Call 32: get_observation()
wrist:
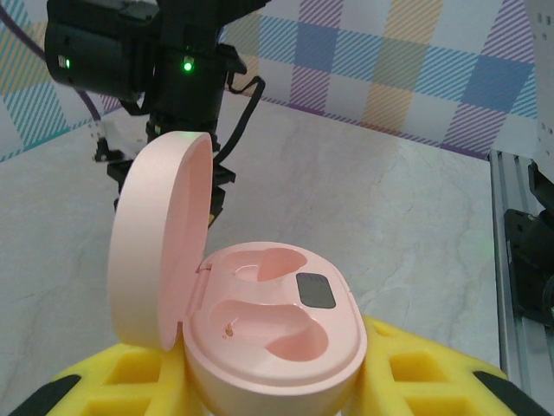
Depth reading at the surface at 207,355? Looks like 0.062 metres.
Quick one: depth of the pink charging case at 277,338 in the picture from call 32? Around 0.070 metres.
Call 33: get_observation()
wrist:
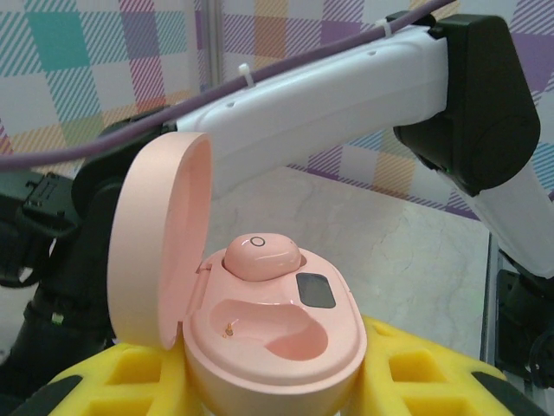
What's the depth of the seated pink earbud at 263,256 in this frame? About 0.088 metres from the camera.
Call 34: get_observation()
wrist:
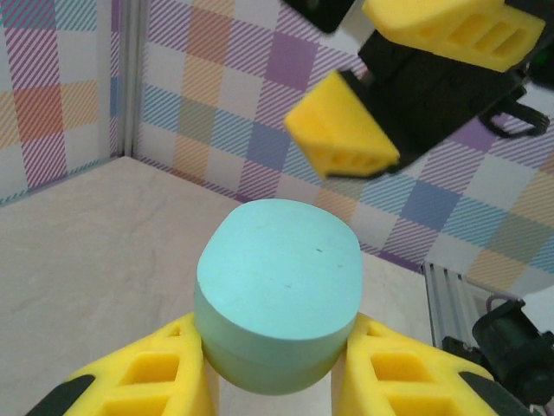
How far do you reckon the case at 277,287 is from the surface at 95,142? It's about 0.785 metres.
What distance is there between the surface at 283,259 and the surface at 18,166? My estimate is 0.669 metres.
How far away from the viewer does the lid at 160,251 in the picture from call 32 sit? It's about 0.055 metres away.
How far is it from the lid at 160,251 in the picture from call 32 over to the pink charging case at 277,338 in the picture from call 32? roughly 0.031 metres
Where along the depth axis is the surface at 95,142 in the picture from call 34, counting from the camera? 0.735 metres or so.
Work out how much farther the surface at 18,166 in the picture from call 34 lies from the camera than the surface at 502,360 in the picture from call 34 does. About 0.206 metres further away.
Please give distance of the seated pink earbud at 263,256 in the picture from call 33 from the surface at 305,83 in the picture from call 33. Best guess: 0.146 metres.
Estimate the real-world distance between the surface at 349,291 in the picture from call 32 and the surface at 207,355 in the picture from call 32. About 0.037 metres apart.
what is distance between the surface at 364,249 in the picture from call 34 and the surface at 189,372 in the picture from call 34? The distance is about 0.734 metres.
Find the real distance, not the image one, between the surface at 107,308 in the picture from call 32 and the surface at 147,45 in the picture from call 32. Straight line: 0.251 metres.
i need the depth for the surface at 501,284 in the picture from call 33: It's about 0.524 metres away.
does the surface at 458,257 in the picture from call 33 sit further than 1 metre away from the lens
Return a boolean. False
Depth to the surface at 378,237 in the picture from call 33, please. Looks like 0.632 metres.
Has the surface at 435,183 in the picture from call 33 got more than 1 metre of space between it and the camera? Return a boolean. False
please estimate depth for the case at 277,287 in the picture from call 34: 0.071 metres, roughly.
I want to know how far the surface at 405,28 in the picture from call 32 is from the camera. 0.627 metres, roughly.
